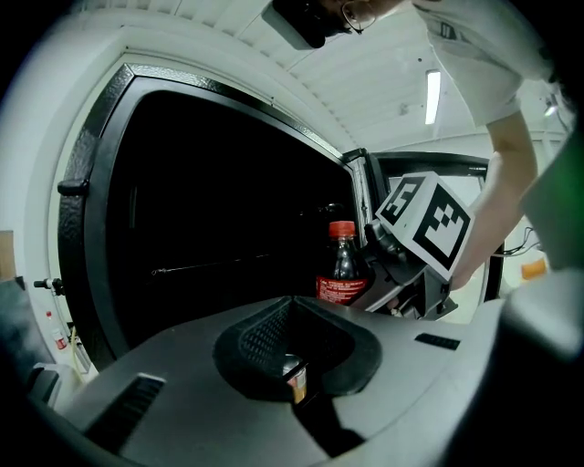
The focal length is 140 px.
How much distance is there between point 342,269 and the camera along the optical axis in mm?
129

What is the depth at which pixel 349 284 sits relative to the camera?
4.78 inches

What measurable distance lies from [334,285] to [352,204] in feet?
0.641

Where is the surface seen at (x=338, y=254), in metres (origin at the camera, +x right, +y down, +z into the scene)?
(0.048, 0.022, 0.139)

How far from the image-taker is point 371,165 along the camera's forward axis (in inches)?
8.75

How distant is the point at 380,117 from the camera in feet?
5.371

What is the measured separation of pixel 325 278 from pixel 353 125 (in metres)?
2.797

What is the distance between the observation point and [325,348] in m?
0.070

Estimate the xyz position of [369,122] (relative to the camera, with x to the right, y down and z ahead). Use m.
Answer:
(1.300, -1.886, 1.793)

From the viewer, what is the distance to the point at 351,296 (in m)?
0.120

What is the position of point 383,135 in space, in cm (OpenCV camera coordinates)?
(175.5, -189.1, 204.1)

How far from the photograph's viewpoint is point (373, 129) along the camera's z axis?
1.922m

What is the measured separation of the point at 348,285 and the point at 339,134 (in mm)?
2634

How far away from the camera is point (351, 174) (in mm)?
253

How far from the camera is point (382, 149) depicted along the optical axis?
2.448 meters

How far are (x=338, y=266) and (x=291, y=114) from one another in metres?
2.021
